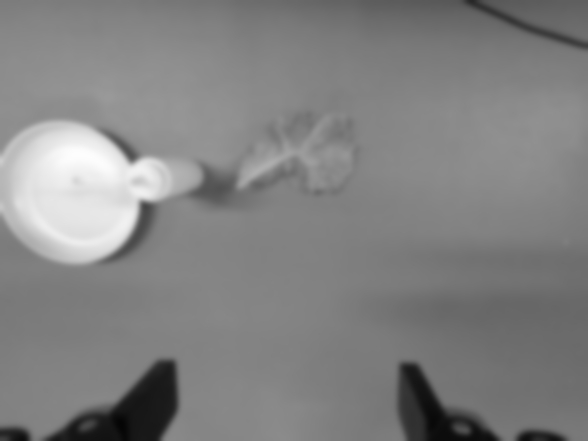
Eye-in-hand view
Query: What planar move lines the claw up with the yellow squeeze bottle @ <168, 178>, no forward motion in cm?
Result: Left by 14.9 cm, up by 9.1 cm.
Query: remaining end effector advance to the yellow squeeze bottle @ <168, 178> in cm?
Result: Approximately 26.4 cm.
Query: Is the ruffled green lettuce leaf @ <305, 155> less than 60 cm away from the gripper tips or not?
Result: Yes.
